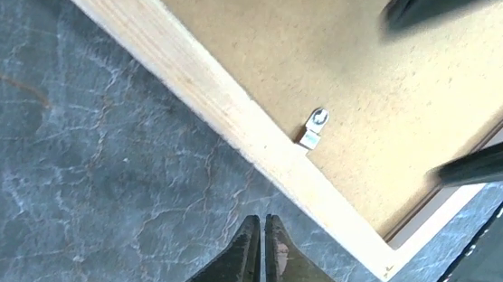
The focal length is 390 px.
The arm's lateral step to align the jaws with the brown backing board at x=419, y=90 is 6.6 centimeters right.
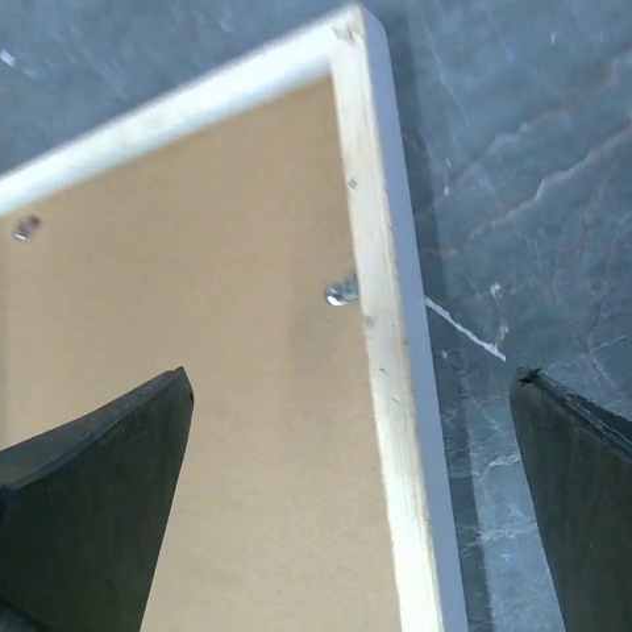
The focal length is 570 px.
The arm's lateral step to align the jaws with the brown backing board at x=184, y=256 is 7.3 centimeters left.
